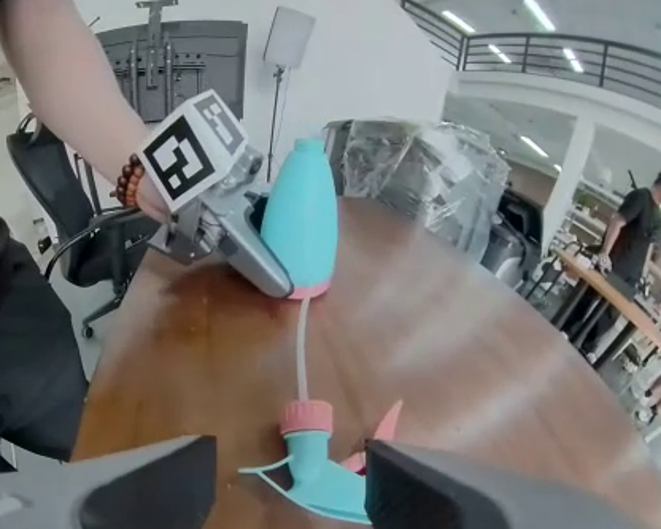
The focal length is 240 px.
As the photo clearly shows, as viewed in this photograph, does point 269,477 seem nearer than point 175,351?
Yes

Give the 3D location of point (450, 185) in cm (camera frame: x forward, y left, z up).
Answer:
(86.8, -43.8, 30.0)

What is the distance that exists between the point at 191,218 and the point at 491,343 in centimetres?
34.4

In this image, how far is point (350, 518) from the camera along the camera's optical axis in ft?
0.264

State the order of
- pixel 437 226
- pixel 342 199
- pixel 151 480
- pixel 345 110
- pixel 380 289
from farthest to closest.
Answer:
pixel 345 110 → pixel 437 226 → pixel 342 199 → pixel 380 289 → pixel 151 480

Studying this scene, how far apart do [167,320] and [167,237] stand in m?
0.108

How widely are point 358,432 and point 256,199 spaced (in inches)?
9.40

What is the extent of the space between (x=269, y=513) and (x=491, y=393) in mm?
212

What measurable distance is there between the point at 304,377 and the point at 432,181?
2.926 ft

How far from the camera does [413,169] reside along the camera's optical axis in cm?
87.9

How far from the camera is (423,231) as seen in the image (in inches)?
23.04

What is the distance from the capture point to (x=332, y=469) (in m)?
0.099

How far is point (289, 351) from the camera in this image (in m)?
0.179

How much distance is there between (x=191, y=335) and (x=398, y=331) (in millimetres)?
194

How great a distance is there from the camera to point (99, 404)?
9.2 centimetres

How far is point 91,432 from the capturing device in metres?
0.075

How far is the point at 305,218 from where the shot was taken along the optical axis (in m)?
0.216

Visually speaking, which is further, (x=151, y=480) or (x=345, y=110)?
(x=345, y=110)

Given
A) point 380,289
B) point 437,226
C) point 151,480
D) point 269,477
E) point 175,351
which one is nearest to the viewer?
point 151,480

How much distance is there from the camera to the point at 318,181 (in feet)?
0.709

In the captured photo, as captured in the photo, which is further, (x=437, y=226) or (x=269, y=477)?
(x=437, y=226)

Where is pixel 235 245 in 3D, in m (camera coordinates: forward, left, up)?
(0.200, 0.081, 0.019)

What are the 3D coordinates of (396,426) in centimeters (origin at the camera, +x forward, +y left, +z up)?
(14.1, -5.0, -10.9)
